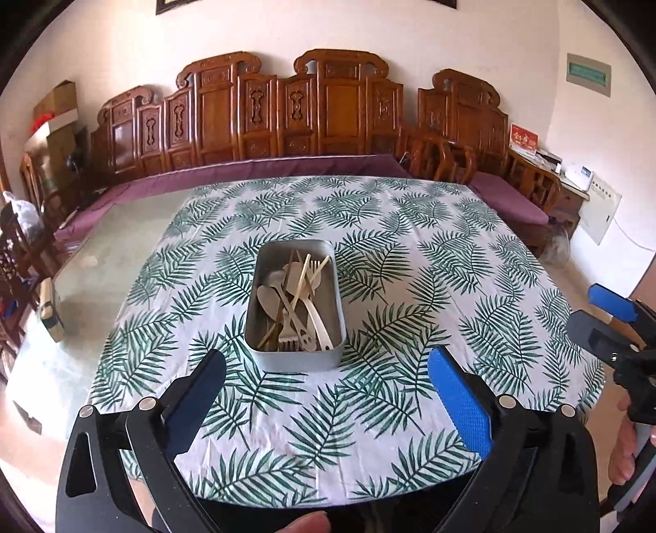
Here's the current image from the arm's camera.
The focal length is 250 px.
### Which is nearest the camera out of the grey metal tray @ (293, 357) and the leaf-print tablecloth @ (410, 286)?
The grey metal tray.

### Give me the range from the camera to point (338, 164).
Around 45.4 in.

### distance from the leaf-print tablecloth @ (410, 286) to the grey metal tray @ (293, 357)?
Around 9.7 in.

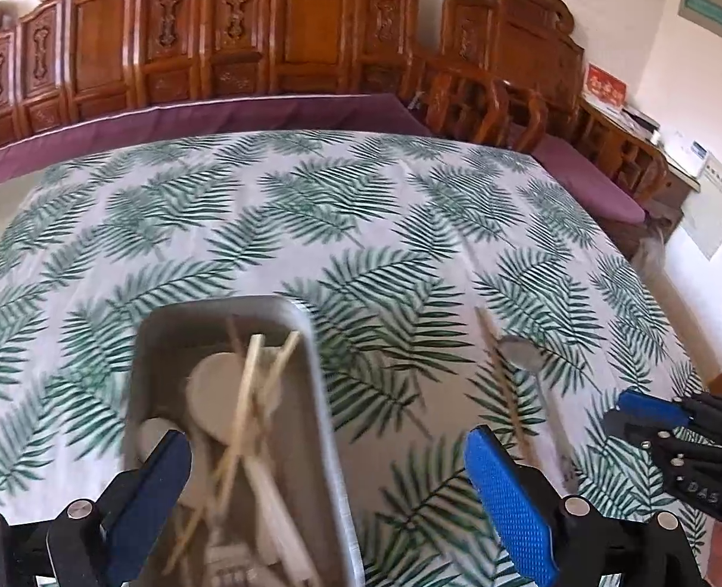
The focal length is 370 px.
### Which is nearest the camera out of the leaf-print counter @ (269, 212) and the metal tray @ (298, 442)?
The metal tray.

### Give me the range from the camera to point (590, 130).
Around 48.2 in.

### distance from point (590, 130) to the leaf-print counter @ (269, 212)?
Around 58.8 in.

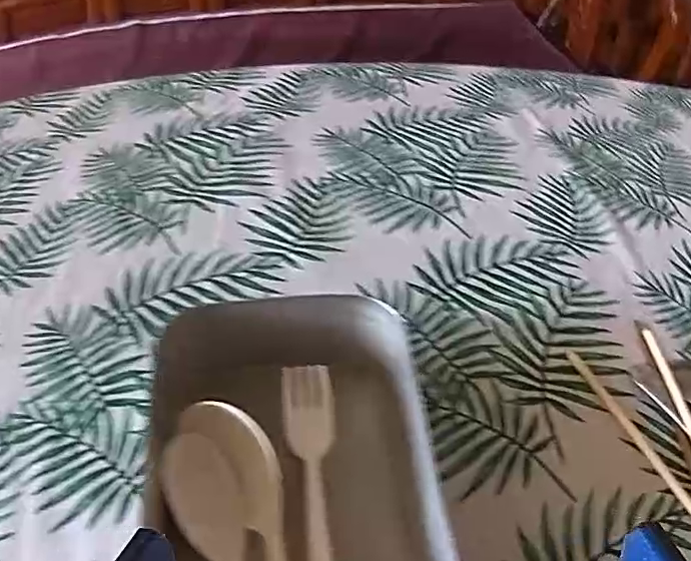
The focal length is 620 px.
### Which is nearest the camera out of point (240, 266) and the cream fork @ (311, 427)?
The cream fork @ (311, 427).

### Give me the range from the camera to point (493, 21).
Around 44.2 in.

### distance from point (240, 266) to point (493, 21)?
Around 37.2 in.

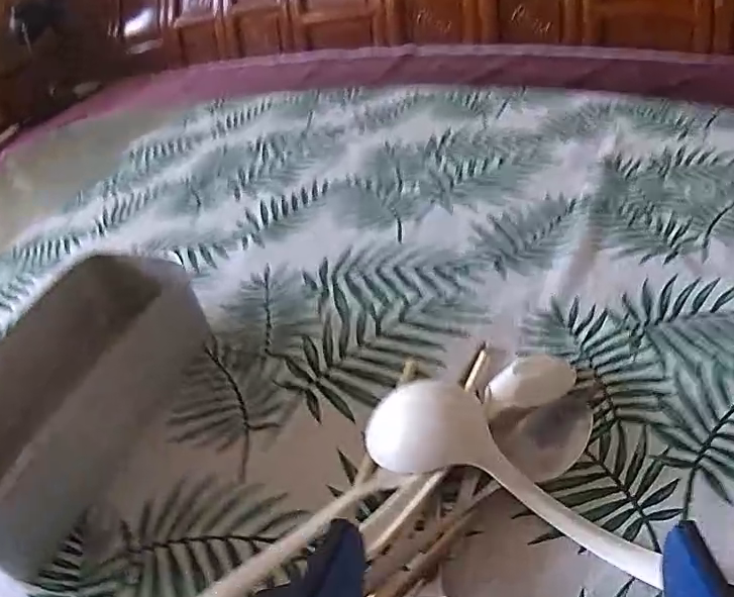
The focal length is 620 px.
### Which is nearest the camera out of point (399, 48) and point (260, 425)?
Point (260, 425).

### Give me the range from the camera to point (619, 13).
Around 42.8 in.

### distance from point (359, 453) to point (164, 267)?
Around 7.2 in.

